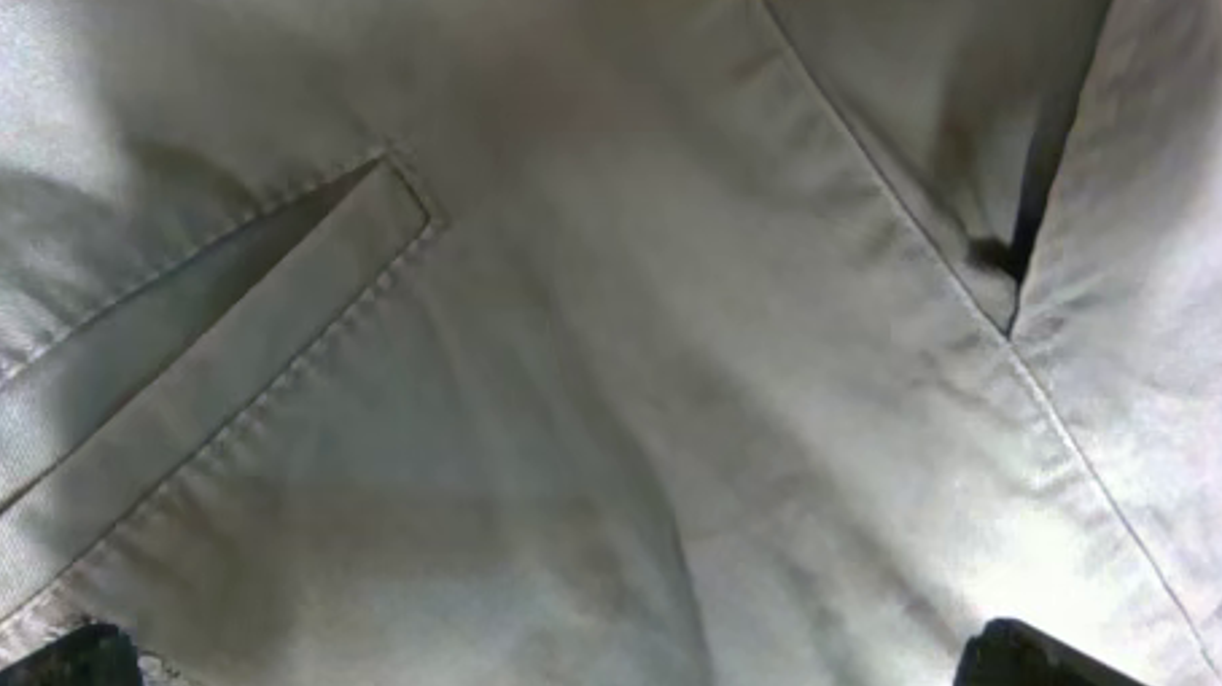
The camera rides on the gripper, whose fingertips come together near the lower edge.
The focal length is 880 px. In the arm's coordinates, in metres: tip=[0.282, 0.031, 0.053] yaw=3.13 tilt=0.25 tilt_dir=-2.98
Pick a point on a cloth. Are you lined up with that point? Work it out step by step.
Cloth: at (542, 299)
Spot straight below the gripper: (455, 397)
Gap right in the picture ~ 0.015 m
Gap up in the picture ~ 0.017 m
Picture right, in the arm's axes = (cos(yaw), sin(yaw)) = (cos(3.13), sin(3.13)) = (-1.000, 0.012)
Picture up, in the arm's axes = (-sin(yaw), cos(yaw)) = (-0.012, -1.000)
Move = gap right * picture right + gap up * picture up = 0.015 * (-1.000, 0.012) + 0.017 * (-0.012, -1.000) = (-0.015, -0.017) m
Goal = tip + move = (0.282, 0.031) + (-0.015, -0.017) = (0.267, 0.014) m
Distance to move = sqrt((-0.015)**2 + (-0.017)**2) = 0.023 m
Lined up (within 0.02 m)? 0.023 >= 0.02, so no
